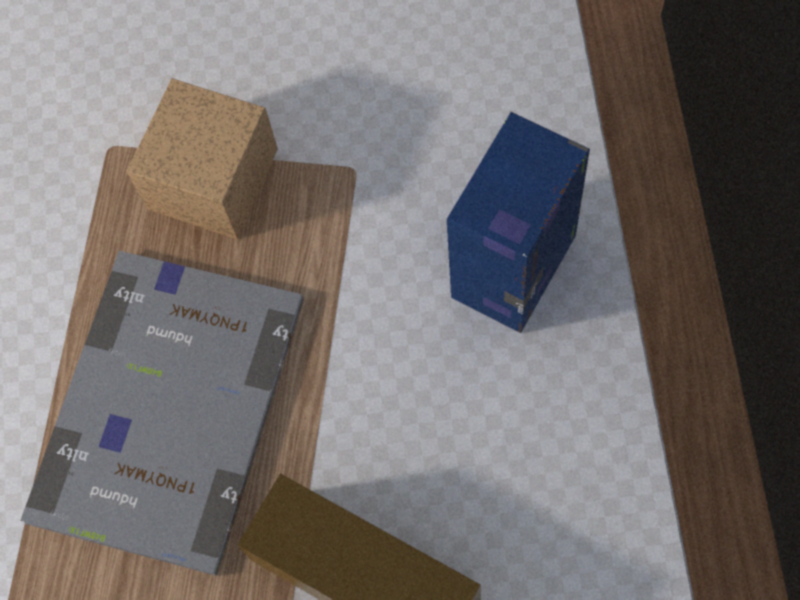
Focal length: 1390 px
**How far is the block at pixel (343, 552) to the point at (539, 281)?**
The distance is about 25.5 cm.

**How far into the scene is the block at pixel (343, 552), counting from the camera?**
I'd estimate 98.9 cm.

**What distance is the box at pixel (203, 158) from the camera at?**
The depth is 109.6 cm.

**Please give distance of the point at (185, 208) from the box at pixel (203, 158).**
Estimated: 5.2 cm.

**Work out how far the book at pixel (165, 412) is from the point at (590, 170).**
I'd say 40.0 cm.

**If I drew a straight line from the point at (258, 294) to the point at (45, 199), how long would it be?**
They're about 20.9 cm apart.

